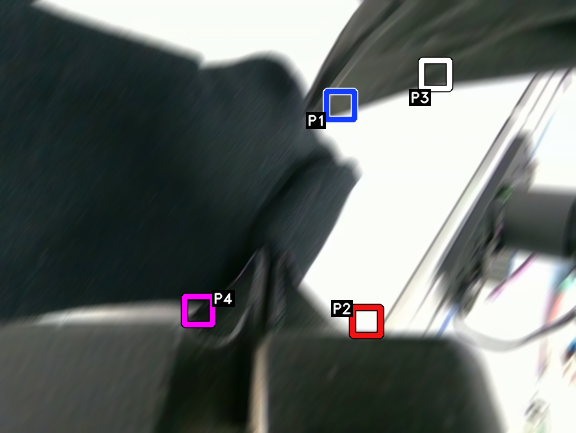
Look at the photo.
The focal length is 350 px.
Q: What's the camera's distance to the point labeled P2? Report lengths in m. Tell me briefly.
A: Looks like 0.228 metres.
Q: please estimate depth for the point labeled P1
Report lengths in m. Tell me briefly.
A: Estimated at 0.109 metres.
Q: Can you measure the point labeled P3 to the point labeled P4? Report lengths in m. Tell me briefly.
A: About 0.092 metres, straight-line.
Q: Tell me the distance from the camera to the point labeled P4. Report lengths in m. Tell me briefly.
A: About 0.086 metres from the camera.
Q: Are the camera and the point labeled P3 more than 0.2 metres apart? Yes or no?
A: No
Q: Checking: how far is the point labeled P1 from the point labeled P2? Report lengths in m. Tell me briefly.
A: That's roughly 0.160 metres.
